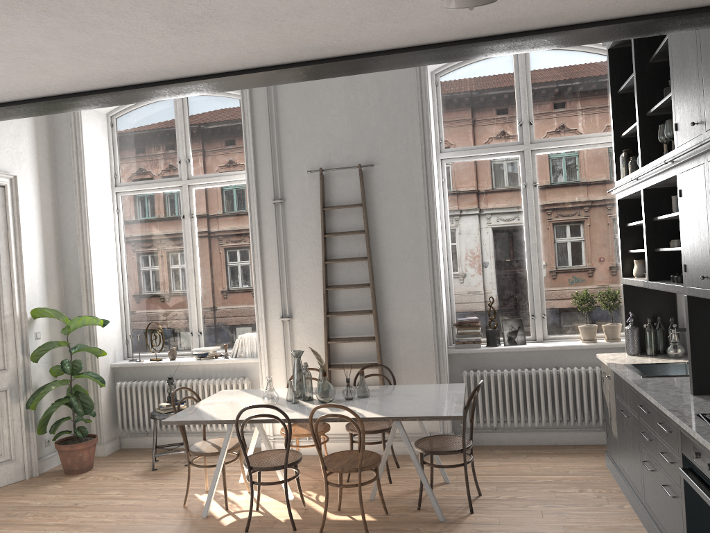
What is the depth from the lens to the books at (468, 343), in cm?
607.2
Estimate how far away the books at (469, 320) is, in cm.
609.1
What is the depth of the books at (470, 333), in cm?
608.1
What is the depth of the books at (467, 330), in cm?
608.6
